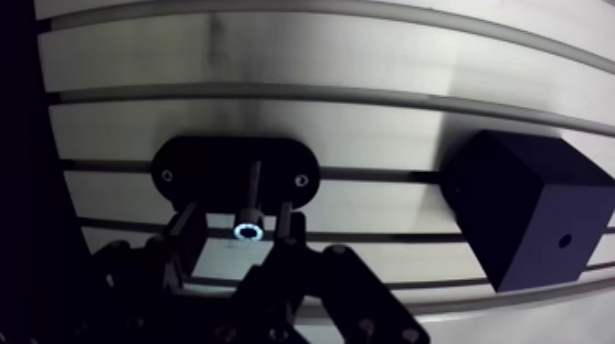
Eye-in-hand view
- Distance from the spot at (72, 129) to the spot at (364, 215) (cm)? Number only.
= 20.8
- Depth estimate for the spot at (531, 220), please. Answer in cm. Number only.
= 15.1
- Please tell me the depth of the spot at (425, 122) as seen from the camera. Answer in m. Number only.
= 0.201
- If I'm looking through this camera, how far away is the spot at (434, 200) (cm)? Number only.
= 22.8
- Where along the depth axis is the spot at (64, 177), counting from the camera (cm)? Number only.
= 21.6
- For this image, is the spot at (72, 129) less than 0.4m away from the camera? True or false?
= True
